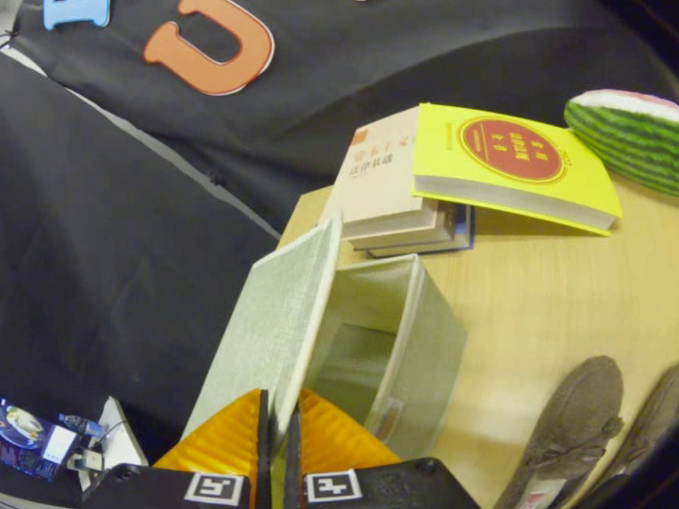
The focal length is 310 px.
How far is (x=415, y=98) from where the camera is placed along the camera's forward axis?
0.52m

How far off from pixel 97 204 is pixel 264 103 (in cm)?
59.0

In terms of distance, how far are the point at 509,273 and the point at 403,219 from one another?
0.17 m

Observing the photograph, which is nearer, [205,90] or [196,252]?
[205,90]

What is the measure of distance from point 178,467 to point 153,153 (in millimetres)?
985

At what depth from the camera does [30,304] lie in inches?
21.91

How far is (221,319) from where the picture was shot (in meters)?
0.97

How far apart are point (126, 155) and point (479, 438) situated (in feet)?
3.57

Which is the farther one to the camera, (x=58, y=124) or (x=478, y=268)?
(x=58, y=124)

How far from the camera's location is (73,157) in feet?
2.01

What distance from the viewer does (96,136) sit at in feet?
2.13

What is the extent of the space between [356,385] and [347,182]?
1.112 feet

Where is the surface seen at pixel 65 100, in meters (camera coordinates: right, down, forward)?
(-0.821, -0.595, 0.548)

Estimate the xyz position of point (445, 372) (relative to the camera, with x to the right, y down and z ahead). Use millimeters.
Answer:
(111, 130, 270)

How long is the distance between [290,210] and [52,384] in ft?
3.56

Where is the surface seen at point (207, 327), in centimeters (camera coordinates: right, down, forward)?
(-43.8, 28.5, 94.7)

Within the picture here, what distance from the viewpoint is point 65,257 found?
636 millimetres

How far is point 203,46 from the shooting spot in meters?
0.47

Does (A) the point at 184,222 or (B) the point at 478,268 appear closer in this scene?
(B) the point at 478,268

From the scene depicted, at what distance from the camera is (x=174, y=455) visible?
2.54 inches

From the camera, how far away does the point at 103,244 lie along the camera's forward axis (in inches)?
27.99

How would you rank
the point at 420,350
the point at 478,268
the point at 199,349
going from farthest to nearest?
the point at 199,349 → the point at 478,268 → the point at 420,350

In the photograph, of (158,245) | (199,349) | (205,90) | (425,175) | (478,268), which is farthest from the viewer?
(199,349)
